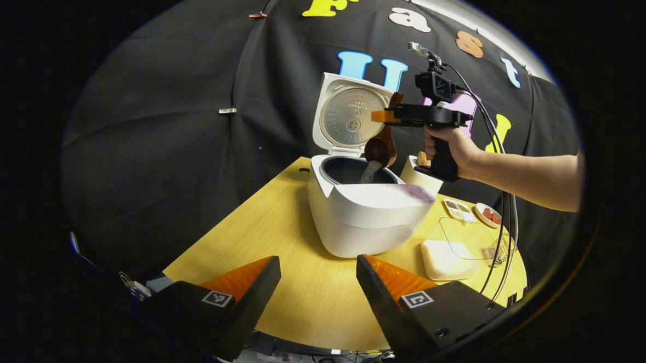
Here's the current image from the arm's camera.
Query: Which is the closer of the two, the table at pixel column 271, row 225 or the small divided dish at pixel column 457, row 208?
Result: table
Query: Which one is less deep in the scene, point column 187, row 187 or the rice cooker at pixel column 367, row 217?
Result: rice cooker at pixel column 367, row 217
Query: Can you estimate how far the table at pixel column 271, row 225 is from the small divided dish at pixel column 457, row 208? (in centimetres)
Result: 74.2
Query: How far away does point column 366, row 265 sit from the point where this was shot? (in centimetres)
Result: 12.5
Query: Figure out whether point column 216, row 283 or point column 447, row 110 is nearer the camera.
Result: point column 216, row 283
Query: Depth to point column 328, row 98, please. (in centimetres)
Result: 39.7
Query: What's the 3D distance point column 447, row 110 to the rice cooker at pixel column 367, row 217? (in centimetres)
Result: 22.6
